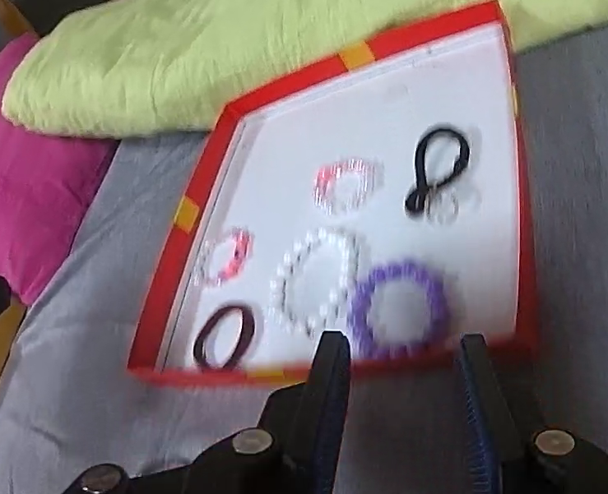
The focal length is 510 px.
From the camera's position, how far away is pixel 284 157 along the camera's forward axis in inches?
15.78

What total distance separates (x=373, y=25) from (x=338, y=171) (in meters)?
0.13

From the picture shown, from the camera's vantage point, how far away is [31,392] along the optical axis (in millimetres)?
449

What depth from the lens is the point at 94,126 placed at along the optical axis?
0.53 meters

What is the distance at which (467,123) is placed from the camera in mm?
297

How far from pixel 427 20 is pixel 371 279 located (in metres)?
0.21

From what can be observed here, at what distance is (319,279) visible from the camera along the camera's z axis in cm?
29.7

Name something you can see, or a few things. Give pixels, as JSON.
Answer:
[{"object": "black hair tie", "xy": [438, 162]}, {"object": "dark maroon ring", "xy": [224, 334]}]

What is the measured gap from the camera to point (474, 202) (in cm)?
25.8

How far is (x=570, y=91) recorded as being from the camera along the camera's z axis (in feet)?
0.90

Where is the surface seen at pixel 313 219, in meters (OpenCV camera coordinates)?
(0.006, -0.018, 0.331)

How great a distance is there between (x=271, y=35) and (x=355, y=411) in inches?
12.52

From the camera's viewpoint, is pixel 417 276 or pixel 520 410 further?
pixel 417 276

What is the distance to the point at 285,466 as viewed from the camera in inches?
3.21

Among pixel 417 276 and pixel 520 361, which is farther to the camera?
pixel 417 276

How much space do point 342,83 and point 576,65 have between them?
19.4 cm

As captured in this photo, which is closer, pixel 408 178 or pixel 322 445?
pixel 322 445

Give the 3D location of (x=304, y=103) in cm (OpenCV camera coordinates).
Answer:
(-0.1, -12.5, 43.1)
